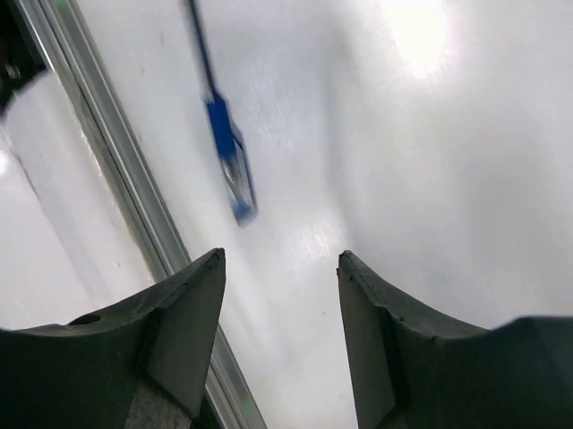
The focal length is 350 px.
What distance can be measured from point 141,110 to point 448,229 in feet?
1.053

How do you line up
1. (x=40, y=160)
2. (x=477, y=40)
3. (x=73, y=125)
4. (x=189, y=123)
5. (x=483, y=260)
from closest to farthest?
1. (x=477, y=40)
2. (x=483, y=260)
3. (x=189, y=123)
4. (x=73, y=125)
5. (x=40, y=160)

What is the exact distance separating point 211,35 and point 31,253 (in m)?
0.446

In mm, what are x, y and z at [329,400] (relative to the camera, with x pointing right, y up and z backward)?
(38, -207, -382)

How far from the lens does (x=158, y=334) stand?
79 mm

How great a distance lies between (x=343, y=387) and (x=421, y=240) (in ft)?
0.612

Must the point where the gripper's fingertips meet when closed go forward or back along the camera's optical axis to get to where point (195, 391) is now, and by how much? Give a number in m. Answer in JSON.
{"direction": "back", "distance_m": 0.040}

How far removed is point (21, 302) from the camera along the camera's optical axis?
0.581 meters

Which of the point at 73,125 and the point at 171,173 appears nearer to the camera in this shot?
the point at 171,173

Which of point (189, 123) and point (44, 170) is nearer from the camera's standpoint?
point (189, 123)

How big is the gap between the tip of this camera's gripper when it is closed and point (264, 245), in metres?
0.208

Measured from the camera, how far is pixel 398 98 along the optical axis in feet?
0.876

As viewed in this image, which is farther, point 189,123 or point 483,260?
point 189,123

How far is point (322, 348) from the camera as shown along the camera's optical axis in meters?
0.364

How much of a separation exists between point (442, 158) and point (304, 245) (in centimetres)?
14.4

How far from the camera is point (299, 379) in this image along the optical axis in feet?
1.277

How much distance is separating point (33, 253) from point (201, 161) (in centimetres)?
36.2

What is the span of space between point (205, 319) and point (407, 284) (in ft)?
0.755

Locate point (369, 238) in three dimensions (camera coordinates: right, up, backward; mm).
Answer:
(66, -23, -309)

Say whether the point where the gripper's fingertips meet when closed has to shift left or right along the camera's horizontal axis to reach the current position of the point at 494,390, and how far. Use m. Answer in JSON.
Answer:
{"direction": "right", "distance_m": 0.028}

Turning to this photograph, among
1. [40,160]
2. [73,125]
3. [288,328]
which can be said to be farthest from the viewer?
[40,160]

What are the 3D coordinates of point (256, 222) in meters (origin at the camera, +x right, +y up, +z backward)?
(-0.038, -0.011, -0.351)

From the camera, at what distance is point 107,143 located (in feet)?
1.309

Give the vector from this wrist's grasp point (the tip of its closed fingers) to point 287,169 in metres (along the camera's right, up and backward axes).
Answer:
(0.000, 0.058, -0.171)

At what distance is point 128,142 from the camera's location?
387 millimetres

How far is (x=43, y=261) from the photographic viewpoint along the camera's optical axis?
0.518m

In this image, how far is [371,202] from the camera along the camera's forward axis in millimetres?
299
